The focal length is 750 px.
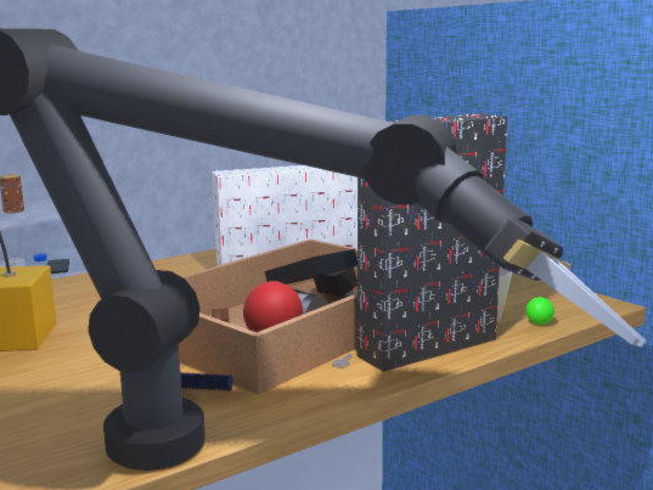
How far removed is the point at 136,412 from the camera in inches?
29.31

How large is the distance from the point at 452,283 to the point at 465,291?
0.026 m

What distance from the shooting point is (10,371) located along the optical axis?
967mm

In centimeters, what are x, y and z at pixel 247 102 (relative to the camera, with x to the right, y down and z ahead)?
(-7.6, -13.6, 71.7)

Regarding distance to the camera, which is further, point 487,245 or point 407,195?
point 407,195

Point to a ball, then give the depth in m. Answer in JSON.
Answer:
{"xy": [540, 310], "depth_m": 1.099}

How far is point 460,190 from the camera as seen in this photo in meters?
0.701

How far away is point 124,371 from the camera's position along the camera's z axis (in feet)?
2.361

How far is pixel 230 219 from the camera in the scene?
1.292 m

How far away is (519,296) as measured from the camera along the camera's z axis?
1.245 m

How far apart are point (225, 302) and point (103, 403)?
13.10 inches

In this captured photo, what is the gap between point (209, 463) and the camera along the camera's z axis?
0.761 m

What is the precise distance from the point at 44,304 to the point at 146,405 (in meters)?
0.410

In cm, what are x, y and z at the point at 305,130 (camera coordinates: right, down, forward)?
(-2.0, -11.0, 72.2)

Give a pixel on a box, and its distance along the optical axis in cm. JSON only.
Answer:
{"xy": [281, 209], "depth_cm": 131.6}

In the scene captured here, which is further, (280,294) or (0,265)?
(0,265)

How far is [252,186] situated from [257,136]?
57.2 centimetres

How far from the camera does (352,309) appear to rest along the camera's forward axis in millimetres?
1014

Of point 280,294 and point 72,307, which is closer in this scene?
point 280,294

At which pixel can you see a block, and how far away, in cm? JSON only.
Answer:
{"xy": [337, 282], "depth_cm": 119.3}
